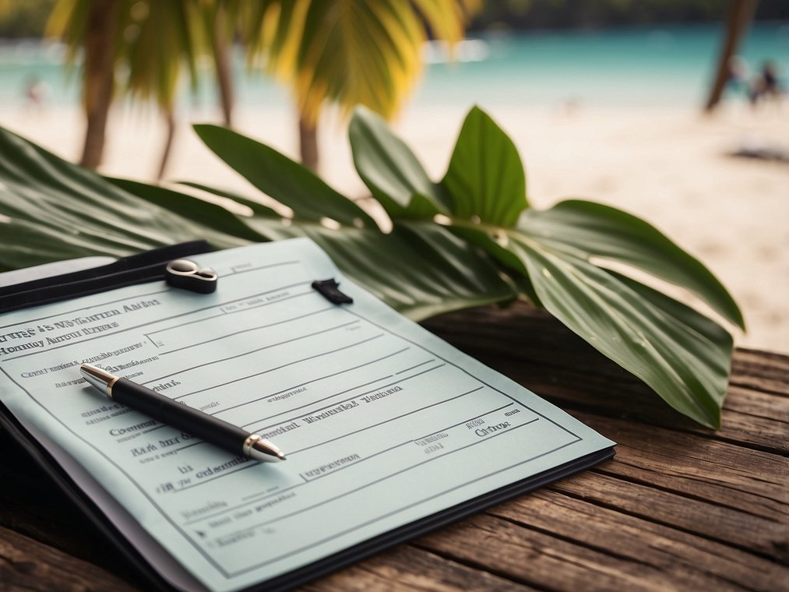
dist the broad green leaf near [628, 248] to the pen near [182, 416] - 399 mm
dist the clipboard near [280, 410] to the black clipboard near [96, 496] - 119 mm
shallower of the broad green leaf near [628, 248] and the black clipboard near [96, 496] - the black clipboard
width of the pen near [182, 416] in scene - 12 mm
